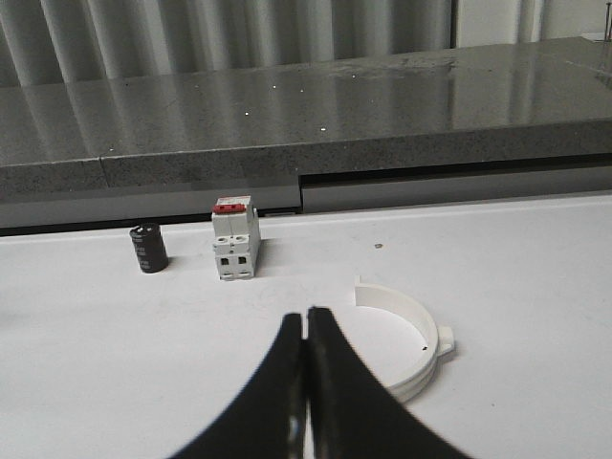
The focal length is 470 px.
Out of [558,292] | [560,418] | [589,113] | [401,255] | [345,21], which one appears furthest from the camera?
[345,21]

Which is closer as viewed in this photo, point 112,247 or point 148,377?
point 148,377

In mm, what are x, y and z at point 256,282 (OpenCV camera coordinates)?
(-46, 64, 471)

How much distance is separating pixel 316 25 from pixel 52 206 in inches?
25.85

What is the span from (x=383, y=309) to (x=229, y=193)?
26.3 cm

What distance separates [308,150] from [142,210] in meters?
0.231

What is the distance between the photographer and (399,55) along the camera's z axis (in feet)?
3.318

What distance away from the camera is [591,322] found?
1.233ft

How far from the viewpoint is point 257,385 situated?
80mm

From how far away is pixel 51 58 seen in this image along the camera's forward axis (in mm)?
1074

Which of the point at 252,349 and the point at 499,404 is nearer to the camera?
the point at 499,404

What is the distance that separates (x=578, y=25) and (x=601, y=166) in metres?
0.636

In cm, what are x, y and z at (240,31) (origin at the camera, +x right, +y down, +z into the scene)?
(-13.7, -41.0, 103.6)

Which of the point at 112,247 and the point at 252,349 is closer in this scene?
the point at 252,349

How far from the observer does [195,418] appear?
0.329 metres

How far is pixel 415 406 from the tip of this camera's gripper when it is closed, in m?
0.236

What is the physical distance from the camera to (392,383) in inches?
12.34

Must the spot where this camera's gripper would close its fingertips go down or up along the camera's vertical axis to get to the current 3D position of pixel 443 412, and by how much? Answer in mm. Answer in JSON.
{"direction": "down", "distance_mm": 96}

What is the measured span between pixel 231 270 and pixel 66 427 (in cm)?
19.4

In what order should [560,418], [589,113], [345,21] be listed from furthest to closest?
[345,21] > [589,113] > [560,418]

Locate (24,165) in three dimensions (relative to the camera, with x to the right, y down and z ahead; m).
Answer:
(-0.329, -0.062, 0.561)

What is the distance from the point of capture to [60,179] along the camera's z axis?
569 millimetres

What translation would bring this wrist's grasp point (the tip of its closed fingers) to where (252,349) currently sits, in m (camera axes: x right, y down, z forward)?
(-0.044, 0.075, 0.268)

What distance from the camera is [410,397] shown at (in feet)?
1.063

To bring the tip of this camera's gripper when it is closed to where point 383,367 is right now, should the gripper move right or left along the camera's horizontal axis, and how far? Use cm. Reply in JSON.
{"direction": "right", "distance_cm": 5.8}

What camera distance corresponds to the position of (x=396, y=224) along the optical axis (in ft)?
1.804

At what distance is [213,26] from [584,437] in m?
0.963
